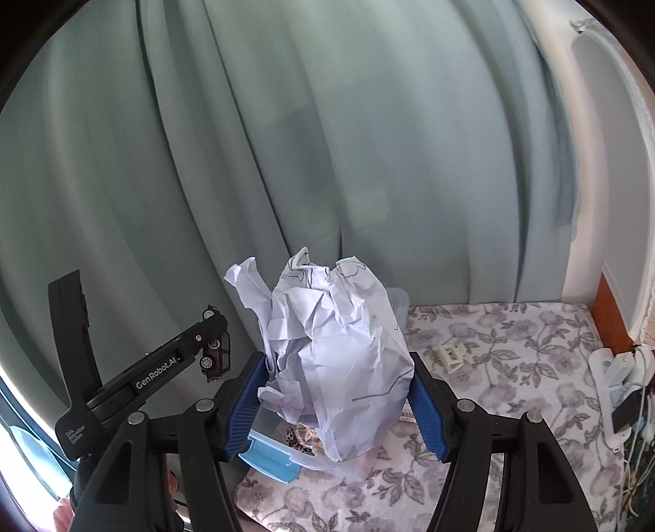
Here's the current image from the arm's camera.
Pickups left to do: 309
Depth-wise, which is further back, the floral cloth seen at (511,368) or pixel (125,294)?
the floral cloth seen at (511,368)
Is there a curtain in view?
Yes, a grey-green one.
For this image, determine the depth of pixel (217,255). Roughly is fine.
40 cm
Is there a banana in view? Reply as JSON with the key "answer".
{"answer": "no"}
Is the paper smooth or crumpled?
The paper is crumpled.
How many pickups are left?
There are 309 pickups left to do.
How far does the point seen at (215,356) lie from the point of view of this shot? Roughly is fine.
19 cm
